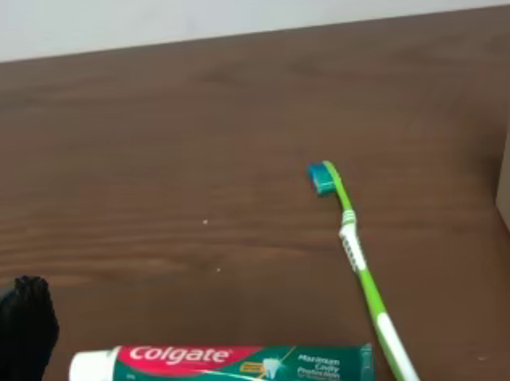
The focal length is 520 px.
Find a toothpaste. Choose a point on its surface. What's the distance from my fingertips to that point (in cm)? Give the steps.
Where the fingertips would meet: at (284, 300), depth ≈ 9.5 cm
Toothpaste: at (290, 372), depth ≈ 24.3 cm
Ahead = object depth - fingertip depth = 24.3 - 9.5 = 14.8 cm
Right of the fingertips ≈ 0.1 cm
Down from the fingertips ≈ 8.6 cm
Straight-line distance = √(ahead² + right² + down²) = √(14.8² + 0.1² + 8.6²) = 17.1 cm
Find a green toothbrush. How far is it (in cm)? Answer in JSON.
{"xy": [325, 177], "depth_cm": 37.5}
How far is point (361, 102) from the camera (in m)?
0.475
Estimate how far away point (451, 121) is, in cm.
43.6
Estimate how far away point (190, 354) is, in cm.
25.6
